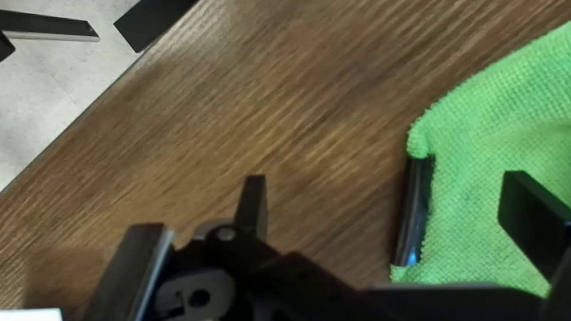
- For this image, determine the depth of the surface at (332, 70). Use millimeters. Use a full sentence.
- The range from the camera to the surface at (332, 70) is 181 mm.
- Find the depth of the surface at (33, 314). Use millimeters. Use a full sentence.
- The surface at (33, 314) lies at roughly 209 mm from the camera.
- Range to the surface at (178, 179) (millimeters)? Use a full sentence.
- Seen from the camera, the surface at (178, 179) lies at a depth of 203 mm.
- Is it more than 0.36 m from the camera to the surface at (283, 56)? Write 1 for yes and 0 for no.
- 0
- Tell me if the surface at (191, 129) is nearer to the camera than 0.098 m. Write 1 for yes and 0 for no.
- 0
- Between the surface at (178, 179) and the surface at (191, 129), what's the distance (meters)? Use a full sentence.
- The direct distance between the surface at (178, 179) and the surface at (191, 129) works out to 0.025 m.
